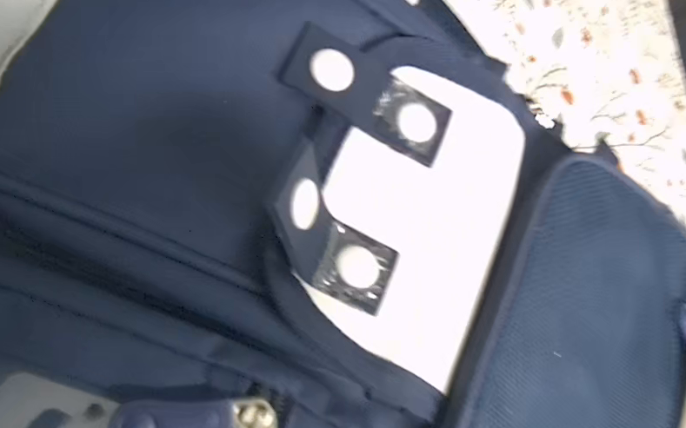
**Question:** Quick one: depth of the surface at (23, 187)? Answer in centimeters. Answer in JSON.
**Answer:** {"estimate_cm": 18.2}

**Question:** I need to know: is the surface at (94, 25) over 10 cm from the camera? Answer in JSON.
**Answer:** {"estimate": true}

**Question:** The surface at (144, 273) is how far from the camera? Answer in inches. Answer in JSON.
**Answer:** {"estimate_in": 7.2}

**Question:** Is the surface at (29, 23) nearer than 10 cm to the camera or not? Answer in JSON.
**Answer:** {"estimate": false}

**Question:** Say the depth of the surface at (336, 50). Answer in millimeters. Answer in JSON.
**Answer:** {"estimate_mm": 229}

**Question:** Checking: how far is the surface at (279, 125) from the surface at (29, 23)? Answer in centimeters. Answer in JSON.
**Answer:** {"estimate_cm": 6.9}

